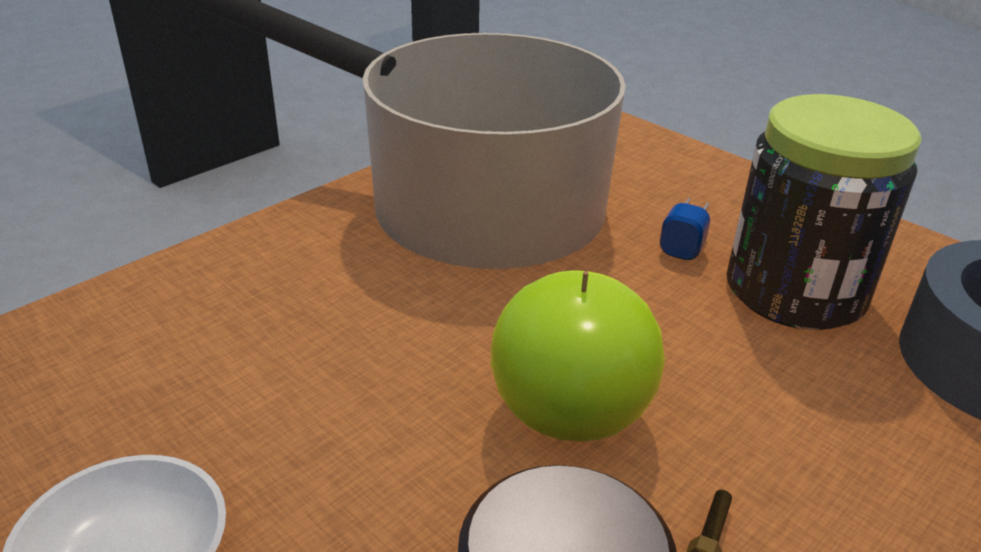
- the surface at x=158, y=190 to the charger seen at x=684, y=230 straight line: 87 inches
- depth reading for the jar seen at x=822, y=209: 17 inches
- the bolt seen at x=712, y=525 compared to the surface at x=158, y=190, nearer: the bolt seen at x=712, y=525
